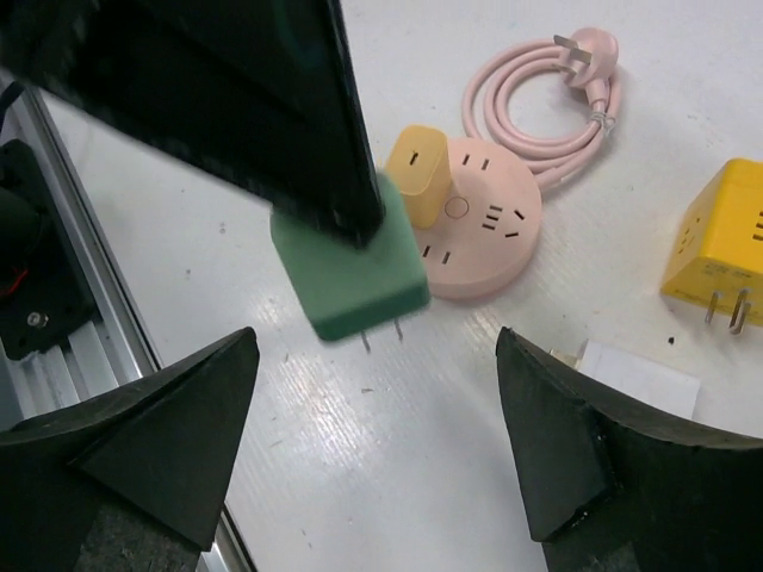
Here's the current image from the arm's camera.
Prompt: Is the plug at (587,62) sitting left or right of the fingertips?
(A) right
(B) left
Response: (A)

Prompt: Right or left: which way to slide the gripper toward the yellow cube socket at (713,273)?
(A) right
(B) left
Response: (A)

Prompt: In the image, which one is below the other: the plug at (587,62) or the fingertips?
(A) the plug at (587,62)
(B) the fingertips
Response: (B)

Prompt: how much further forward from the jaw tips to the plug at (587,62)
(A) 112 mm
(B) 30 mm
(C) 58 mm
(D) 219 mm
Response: (D)

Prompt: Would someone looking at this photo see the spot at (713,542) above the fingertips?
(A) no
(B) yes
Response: (A)

